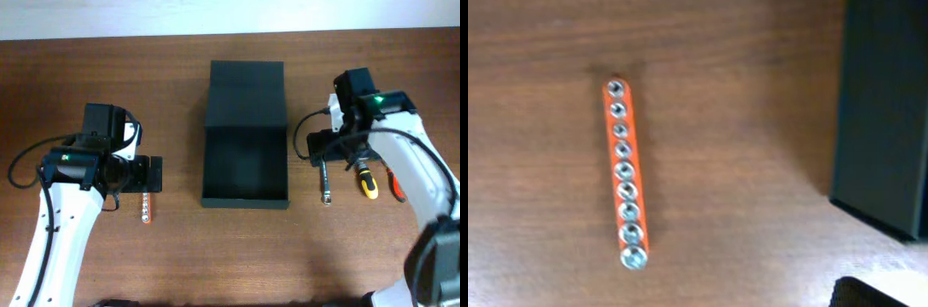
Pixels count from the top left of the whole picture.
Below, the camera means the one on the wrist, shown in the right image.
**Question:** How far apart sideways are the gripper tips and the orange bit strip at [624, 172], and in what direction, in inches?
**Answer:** 0.5 inches to the left

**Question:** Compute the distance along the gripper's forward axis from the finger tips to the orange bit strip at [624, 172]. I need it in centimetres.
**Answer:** 15.1 centimetres

